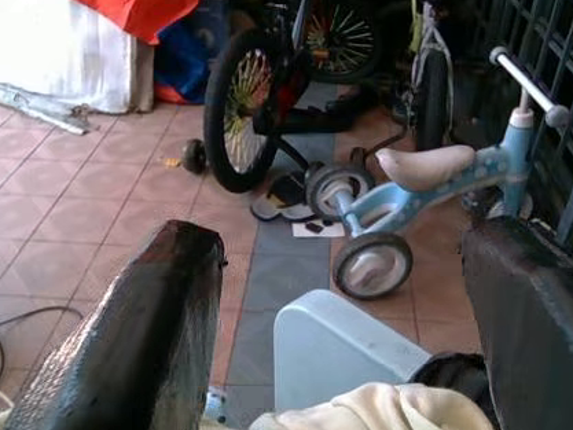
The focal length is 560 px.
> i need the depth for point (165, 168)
1.69 metres
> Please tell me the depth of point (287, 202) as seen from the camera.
1.50 metres
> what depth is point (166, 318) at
0.07 metres
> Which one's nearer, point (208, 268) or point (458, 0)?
Point (208, 268)
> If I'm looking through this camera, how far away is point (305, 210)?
1.48 metres
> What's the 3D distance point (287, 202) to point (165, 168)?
0.43 metres
